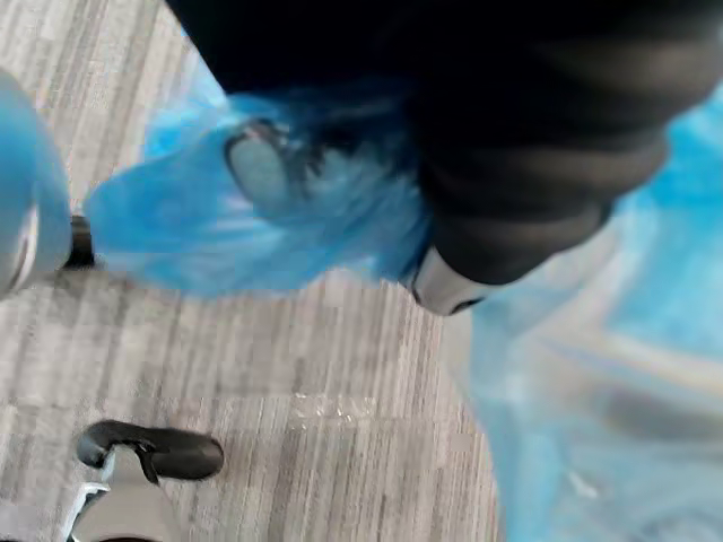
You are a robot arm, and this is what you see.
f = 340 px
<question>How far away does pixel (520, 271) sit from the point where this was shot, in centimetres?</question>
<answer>Approximately 7.8 centimetres</answer>
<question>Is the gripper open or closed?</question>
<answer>Can't tell from this view</answer>
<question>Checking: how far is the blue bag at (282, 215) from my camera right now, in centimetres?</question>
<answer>Approximately 8.7 centimetres</answer>
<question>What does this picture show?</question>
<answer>It shows translucent blue plastic around a black ribbed object, with a black-and-grey caster-like part at the lower left, over a striped grey-brown floor.</answer>
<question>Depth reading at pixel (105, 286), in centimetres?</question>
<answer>Approximately 51.1 centimetres</answer>
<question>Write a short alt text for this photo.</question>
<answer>A blurry view of crinkled blue plastic and dark equipment above a grey streaked floor.</answer>
